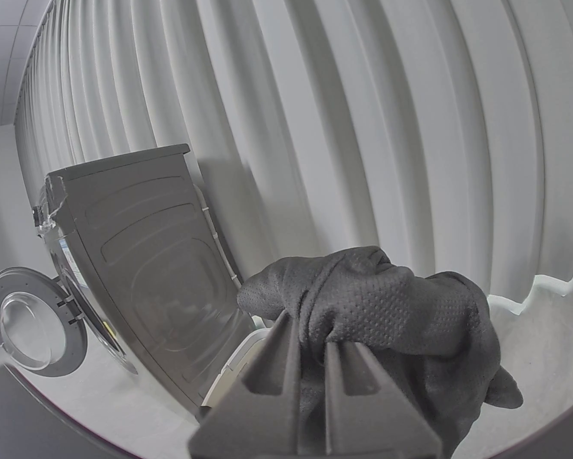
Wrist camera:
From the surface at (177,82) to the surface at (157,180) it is 440 millimetres.
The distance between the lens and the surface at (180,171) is 632 millimetres.
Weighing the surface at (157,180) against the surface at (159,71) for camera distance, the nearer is the surface at (157,180).
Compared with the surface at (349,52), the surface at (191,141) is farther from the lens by 300 millimetres.
